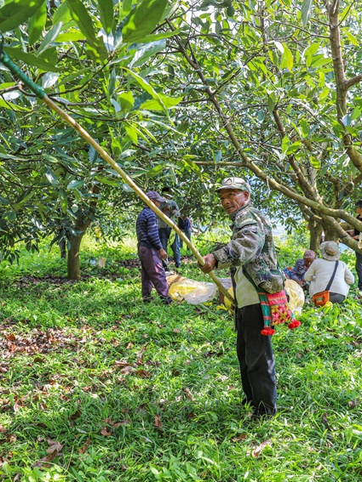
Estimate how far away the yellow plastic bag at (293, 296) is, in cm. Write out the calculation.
Opposite edges: (289, 278), (298, 313)
Actual size ~ 40.2 cm
Apparent size = sqrt((298 - 289)**2 + (313 - 278)**2) = 36 px
Focal length ~ 450 px
Distance from the camera = focal length * actual size / apparent size = 450 * 40.2 / 36 = 502.5 cm
